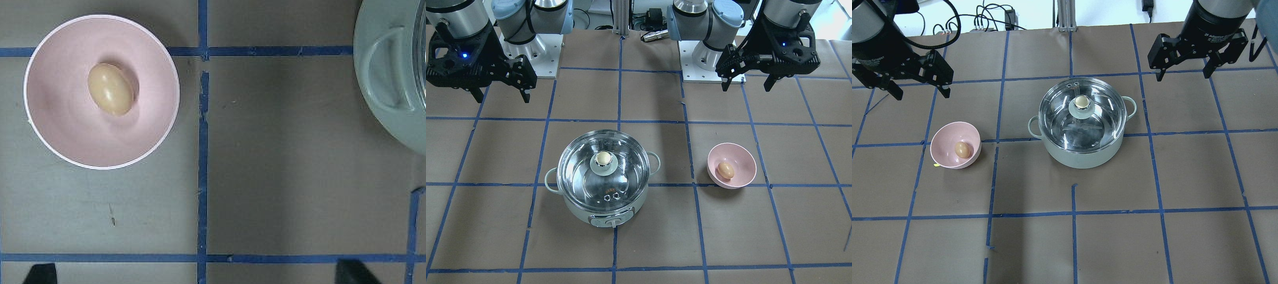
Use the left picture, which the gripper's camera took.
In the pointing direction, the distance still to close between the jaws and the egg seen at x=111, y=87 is 31 cm.
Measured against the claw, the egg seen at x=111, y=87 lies left.
